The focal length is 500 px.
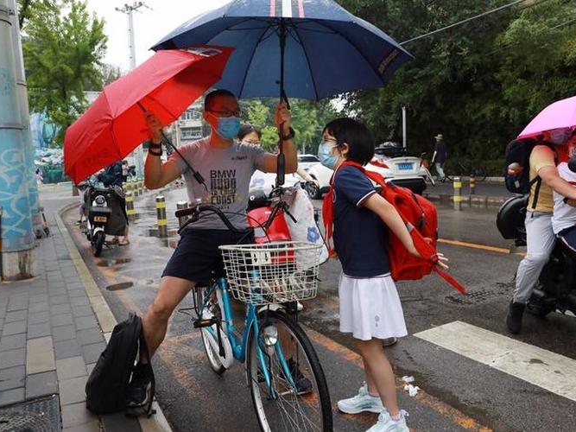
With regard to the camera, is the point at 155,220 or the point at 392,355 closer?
the point at 392,355

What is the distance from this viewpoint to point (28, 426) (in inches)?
117

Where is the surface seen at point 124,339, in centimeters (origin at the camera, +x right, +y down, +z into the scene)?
(-95, 72, 295)

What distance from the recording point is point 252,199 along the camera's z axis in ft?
16.1

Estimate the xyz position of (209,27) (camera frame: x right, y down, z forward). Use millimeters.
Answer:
(-443, -1067, 2838)

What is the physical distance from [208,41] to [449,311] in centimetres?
334

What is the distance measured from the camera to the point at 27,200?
21.1 ft

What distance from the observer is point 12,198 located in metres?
6.29

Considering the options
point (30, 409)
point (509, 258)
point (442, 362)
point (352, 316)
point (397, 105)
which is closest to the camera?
point (352, 316)

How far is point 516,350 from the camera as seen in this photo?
12.6 feet

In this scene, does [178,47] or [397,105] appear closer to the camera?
[178,47]

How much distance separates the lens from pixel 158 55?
8.87 feet

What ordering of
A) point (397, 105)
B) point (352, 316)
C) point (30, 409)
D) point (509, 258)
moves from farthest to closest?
1. point (397, 105)
2. point (509, 258)
3. point (30, 409)
4. point (352, 316)

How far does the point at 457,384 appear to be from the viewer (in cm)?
339

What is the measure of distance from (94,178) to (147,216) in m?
5.89

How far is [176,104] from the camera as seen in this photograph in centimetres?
294

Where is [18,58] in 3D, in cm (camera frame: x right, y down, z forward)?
(-519, -304, 981)

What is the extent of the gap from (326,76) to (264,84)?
480mm

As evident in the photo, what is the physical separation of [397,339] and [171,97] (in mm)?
2724

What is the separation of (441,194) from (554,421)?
13.1 m

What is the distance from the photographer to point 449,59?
17153mm

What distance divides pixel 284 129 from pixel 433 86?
16621 millimetres

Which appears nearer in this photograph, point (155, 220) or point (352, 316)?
point (352, 316)
